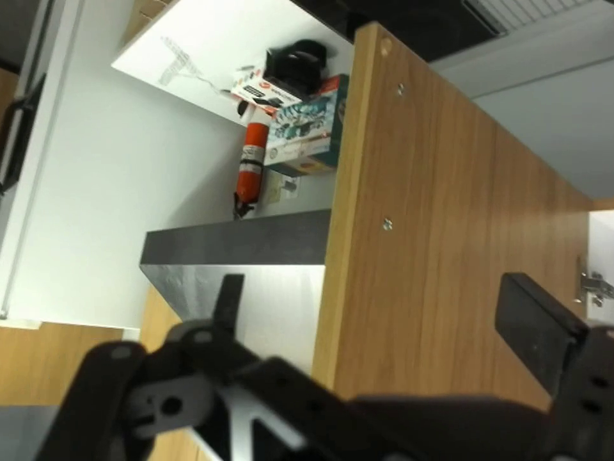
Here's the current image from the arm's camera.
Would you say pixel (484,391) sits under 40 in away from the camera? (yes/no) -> Yes.
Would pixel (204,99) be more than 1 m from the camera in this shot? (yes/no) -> Yes.
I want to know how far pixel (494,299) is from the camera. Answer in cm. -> About 44.7 cm.
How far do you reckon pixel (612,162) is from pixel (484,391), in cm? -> About 67.9 cm.
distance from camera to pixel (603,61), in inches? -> About 37.7 in.
